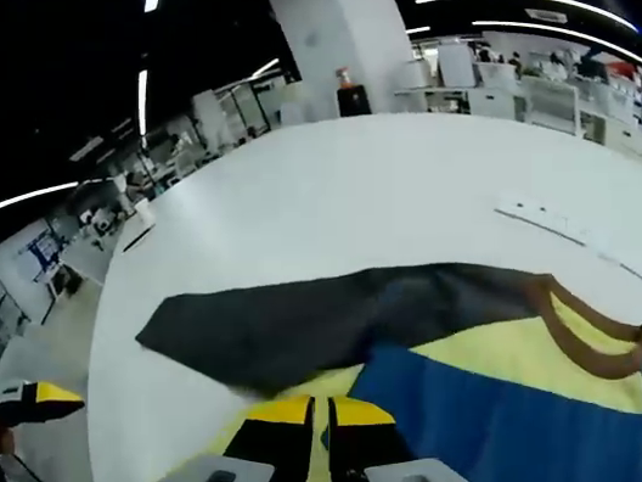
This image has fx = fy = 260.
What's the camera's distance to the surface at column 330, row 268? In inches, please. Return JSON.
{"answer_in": 10.6}

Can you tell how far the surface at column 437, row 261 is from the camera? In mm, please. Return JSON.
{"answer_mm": 229}

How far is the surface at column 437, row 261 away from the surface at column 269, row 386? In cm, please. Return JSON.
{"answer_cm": 18.6}

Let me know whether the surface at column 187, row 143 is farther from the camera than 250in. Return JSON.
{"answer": false}

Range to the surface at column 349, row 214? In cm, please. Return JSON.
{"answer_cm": 35.0}

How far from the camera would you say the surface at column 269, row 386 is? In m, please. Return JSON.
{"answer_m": 0.167}

